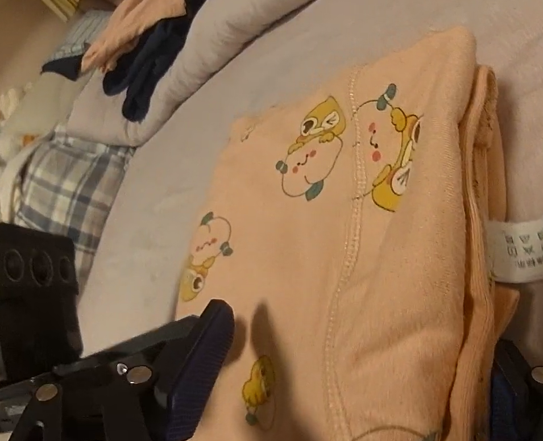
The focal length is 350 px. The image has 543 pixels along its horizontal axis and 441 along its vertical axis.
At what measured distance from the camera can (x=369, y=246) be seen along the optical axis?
10.2 centimetres

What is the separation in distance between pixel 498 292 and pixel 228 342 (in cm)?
8.8

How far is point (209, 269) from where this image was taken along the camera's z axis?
171mm

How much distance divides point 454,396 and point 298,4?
1.281ft

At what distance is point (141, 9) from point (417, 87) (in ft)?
1.887

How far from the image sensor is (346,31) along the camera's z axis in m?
0.233

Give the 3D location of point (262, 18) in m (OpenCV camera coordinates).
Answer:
(-0.020, -0.240, 0.371)

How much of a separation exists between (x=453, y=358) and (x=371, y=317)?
23mm

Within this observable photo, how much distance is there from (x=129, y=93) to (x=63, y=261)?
0.531 metres

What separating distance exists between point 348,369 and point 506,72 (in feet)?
0.416

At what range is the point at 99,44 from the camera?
560mm

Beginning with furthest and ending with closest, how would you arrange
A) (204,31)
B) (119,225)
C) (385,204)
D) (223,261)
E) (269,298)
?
1. (119,225)
2. (204,31)
3. (223,261)
4. (269,298)
5. (385,204)

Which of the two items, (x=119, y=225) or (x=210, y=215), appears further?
(x=119, y=225)

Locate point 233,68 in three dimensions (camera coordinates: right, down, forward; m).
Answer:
(-0.057, -0.201, 0.438)

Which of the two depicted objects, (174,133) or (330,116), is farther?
(174,133)

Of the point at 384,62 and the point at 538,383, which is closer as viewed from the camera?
the point at 538,383

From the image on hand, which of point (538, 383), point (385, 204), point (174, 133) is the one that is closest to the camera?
point (538, 383)

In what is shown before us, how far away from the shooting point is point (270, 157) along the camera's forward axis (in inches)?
6.83

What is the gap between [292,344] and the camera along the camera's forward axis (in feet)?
0.364

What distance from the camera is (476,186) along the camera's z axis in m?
0.083

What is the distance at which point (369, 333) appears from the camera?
79 mm

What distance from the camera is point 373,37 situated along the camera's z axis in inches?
7.90

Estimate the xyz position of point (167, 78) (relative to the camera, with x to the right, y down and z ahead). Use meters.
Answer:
(-0.192, -0.245, 0.565)
